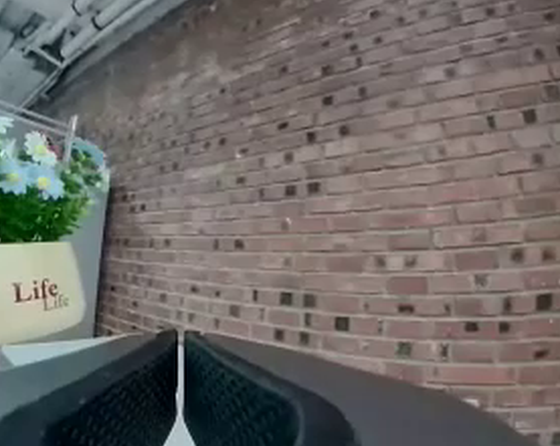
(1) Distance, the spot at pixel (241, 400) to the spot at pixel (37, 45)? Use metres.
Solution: approximately 2.579 m
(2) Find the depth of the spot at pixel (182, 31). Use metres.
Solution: approximately 1.381 m
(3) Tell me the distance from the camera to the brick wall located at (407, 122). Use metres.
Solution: approximately 0.891 m
